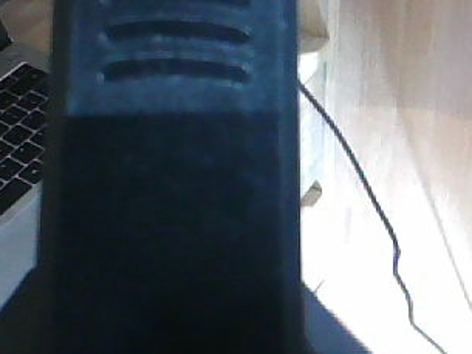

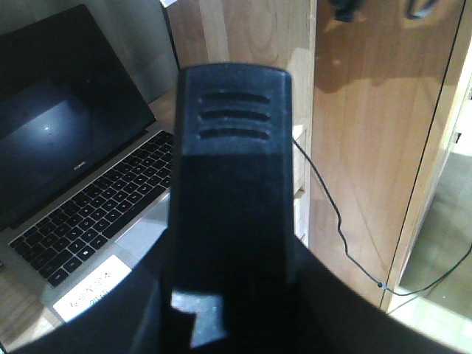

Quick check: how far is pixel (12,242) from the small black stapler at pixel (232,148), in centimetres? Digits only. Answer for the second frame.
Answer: 50.0
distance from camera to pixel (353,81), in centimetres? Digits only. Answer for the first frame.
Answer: 71.1
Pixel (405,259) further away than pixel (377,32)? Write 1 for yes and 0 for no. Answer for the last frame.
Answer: 1
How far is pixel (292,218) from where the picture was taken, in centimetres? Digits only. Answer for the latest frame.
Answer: 9.1
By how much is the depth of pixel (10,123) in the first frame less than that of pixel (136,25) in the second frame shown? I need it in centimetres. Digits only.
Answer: 18.2
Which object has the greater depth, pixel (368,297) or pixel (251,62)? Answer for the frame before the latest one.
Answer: pixel (368,297)
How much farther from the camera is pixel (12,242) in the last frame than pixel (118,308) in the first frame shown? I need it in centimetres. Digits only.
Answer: 40.1
